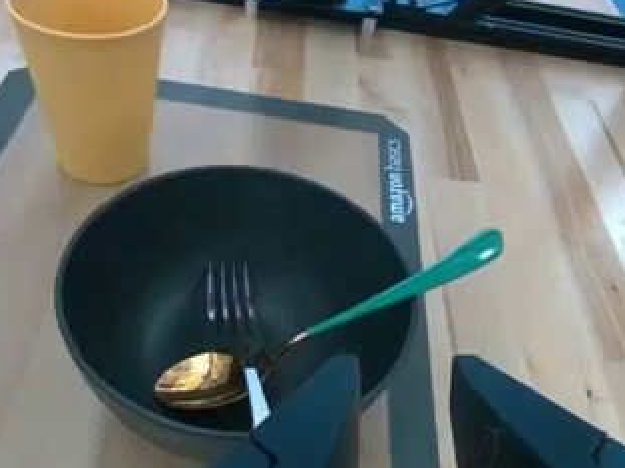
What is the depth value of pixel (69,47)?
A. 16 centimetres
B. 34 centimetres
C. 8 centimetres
B
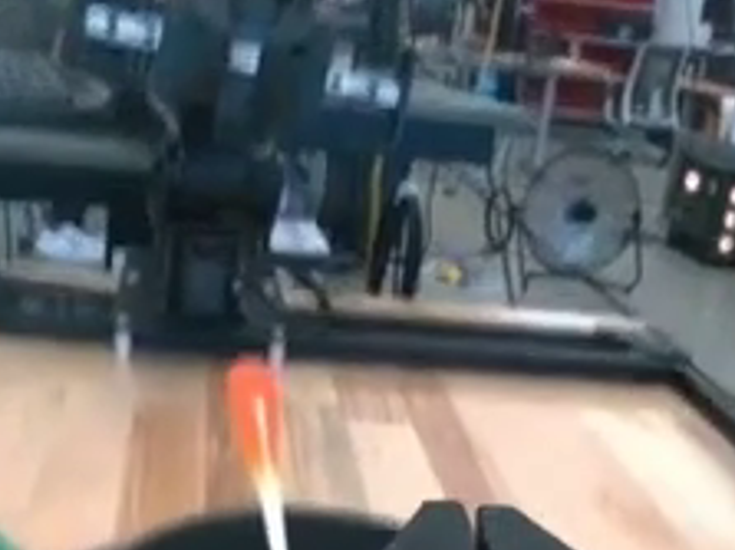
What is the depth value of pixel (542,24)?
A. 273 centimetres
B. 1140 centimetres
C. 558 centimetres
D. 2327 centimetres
C
